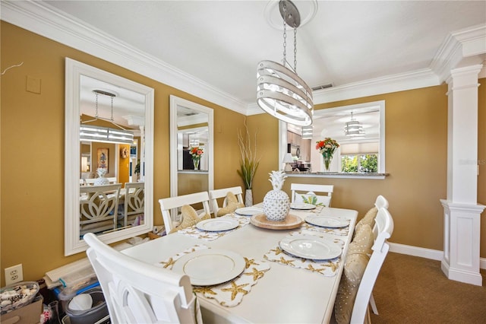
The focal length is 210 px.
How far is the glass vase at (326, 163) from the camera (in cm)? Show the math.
Edges: (327, 157), (327, 171)
Real span: about 22.1 cm
Apparent span = 171 - 157 = 14 px
Distance = focal length * real span / apparent span = 210 * 22.1 / 14 = 331.5 cm
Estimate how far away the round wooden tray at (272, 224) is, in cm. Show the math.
Edges: (250, 221), (303, 222)
Real span: about 37.7 cm
Apparent span = sqrt((303 - 250)^2 + (222 - 221)^2) = 53 px
Distance = focal length * real span / apparent span = 210 * 37.7 / 53 = 149.4 cm
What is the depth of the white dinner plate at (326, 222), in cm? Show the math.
Edges: (304, 219), (349, 224)
Real span: about 33.4 cm
Apparent span = sqrt((349 - 304)^2 + (224 - 219)^2) = 45 px
Distance = focal length * real span / apparent span = 210 * 33.4 / 45 = 155.9 cm
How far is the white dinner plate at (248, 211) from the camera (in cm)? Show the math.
Edges: (235, 212), (262, 210)
Real span: about 25.1 cm
Apparent span = sqrt((262 - 235)^2 + (212 - 210)^2) = 27 px
Distance = focal length * real span / apparent span = 210 * 25.1 / 27 = 195.2 cm
